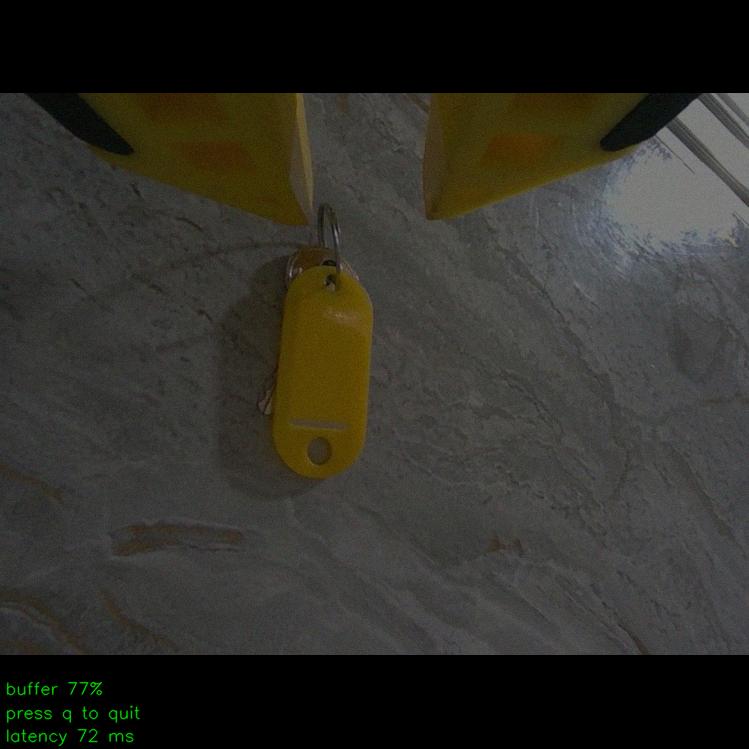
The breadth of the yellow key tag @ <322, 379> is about 0.021 m.
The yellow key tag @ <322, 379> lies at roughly 0.102 m from the camera.
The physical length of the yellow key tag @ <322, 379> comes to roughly 0.048 m.
